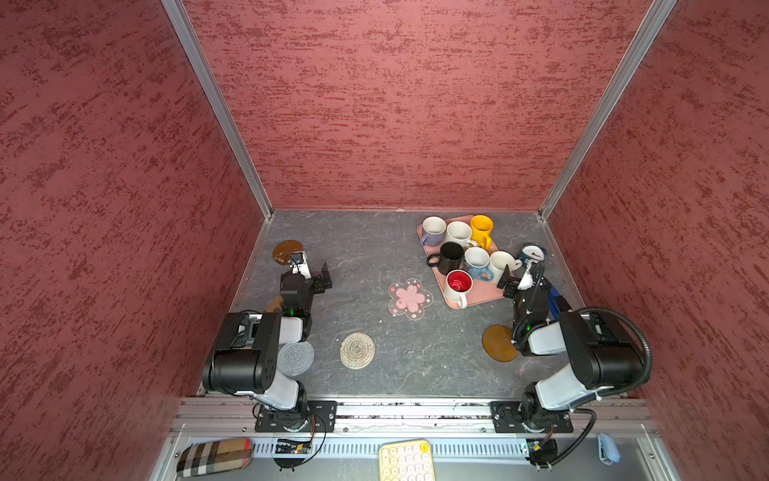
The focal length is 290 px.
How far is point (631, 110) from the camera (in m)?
0.824
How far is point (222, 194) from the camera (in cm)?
95.5
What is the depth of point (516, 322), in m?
0.769
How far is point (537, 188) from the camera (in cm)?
117.7
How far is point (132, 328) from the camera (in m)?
0.627
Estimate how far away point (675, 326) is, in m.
0.692
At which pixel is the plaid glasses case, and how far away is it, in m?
(205, 456), 0.681 m
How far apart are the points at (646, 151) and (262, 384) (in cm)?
104.2
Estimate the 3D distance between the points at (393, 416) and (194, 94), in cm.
104.8
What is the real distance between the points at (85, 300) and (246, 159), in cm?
66.2
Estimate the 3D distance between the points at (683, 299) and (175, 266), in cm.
124.4
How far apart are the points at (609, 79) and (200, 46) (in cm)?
116.9
